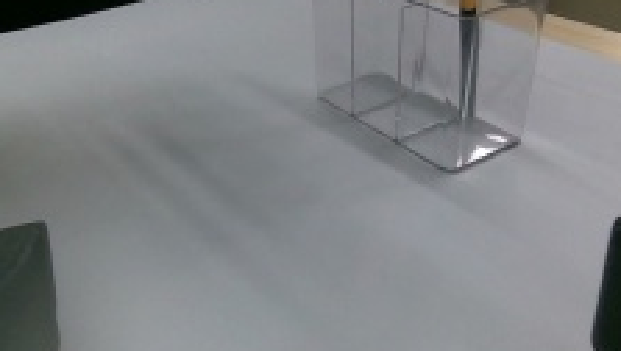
Say how far the holder at (430, 43) is from the surface at (494, 321). I need it in centimetres. A rough figure will do. Reply in plain English.

Best guess: 14 centimeters.

farther from camera: the holder at (430, 43) or the surface at (441, 296)? Reply in plain English.

The holder at (430, 43).

Quick one: depth of the surface at (402, 221), in centimetres? A rough figure will do. Reply in plain English.

Close to 30 centimeters.

